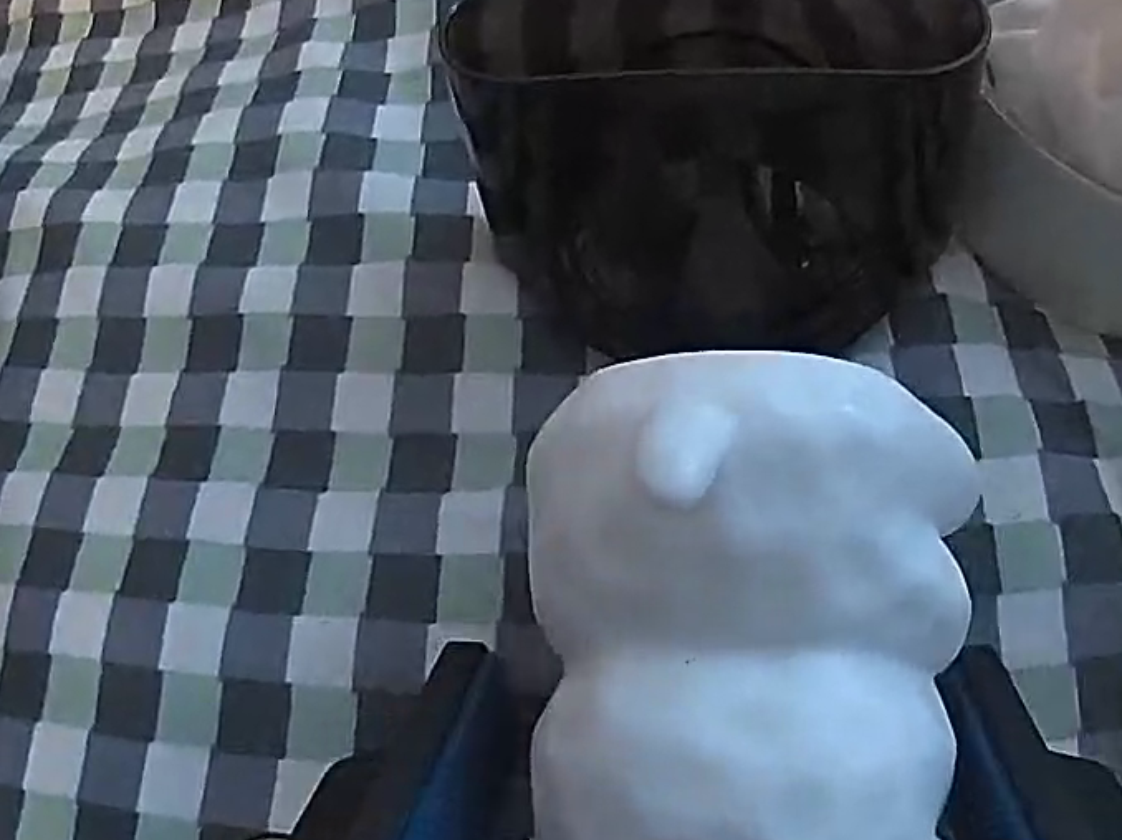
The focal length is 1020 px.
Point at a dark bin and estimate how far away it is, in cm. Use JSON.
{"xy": [720, 156], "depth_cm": 13.4}
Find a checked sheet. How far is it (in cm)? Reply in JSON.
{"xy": [177, 339], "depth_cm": 15.1}
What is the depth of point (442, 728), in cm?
9.6
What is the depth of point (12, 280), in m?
0.156
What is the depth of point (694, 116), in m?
0.130
